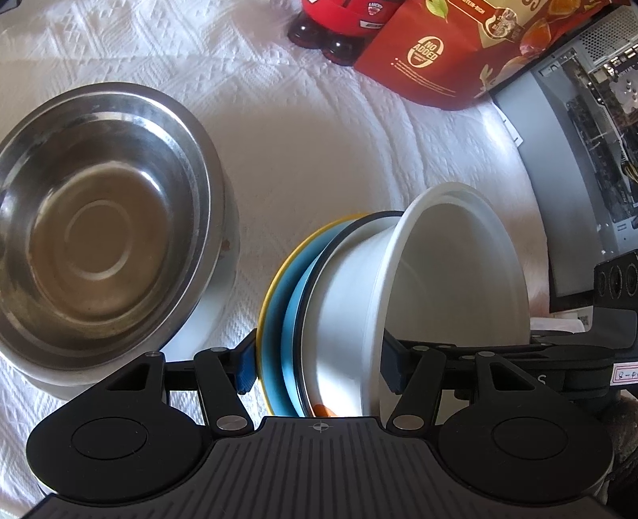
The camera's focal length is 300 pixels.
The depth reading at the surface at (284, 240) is 221 mm.
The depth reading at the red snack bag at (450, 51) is 234 mm.
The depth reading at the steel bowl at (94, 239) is 160 mm.
